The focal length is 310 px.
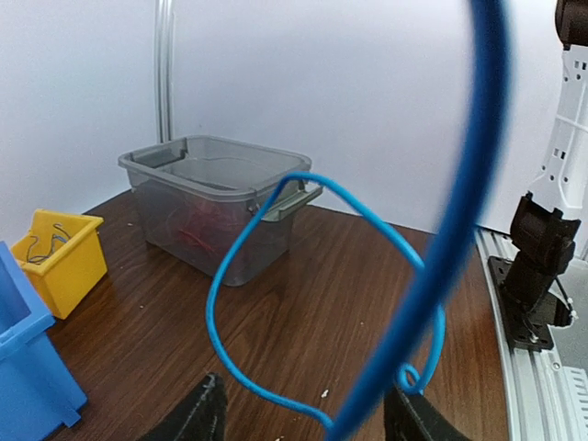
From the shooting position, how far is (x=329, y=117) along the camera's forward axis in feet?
1.810

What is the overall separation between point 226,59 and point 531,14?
1.952ft

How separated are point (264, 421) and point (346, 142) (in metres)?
0.481

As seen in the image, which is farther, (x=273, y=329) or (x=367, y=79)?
(x=367, y=79)

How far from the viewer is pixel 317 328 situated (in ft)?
1.039

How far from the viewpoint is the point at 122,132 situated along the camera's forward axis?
579mm

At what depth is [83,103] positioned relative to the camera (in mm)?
460

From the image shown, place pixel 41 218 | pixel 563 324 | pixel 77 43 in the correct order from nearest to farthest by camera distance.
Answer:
pixel 563 324
pixel 41 218
pixel 77 43

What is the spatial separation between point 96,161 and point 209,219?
41.4 centimetres

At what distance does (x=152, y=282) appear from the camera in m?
0.355

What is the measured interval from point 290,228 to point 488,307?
0.291m

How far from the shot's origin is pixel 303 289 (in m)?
0.370

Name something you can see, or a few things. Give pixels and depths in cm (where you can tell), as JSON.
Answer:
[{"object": "yellow bin", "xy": [55, 262], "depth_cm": 25.1}, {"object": "clear bin", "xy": [220, 175]}]

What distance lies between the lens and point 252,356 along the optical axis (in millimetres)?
278

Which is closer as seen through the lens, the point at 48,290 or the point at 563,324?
the point at 48,290

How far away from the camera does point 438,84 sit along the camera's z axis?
1.502ft

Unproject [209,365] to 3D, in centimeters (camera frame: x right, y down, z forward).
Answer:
(-8.7, 12.7, 26.2)

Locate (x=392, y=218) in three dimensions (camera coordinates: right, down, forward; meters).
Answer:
(0.178, -0.023, 0.589)
